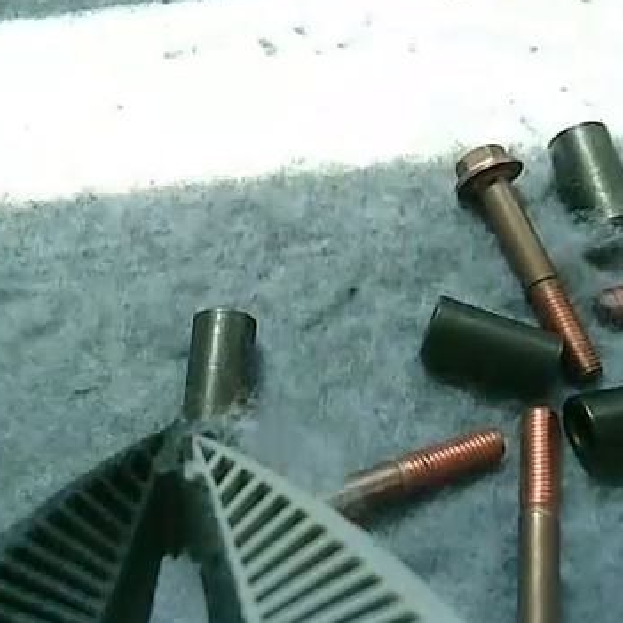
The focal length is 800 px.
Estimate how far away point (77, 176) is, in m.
0.261
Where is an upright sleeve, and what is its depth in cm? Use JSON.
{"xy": [222, 359], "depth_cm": 21.5}
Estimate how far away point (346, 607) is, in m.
0.086
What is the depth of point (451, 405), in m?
0.221
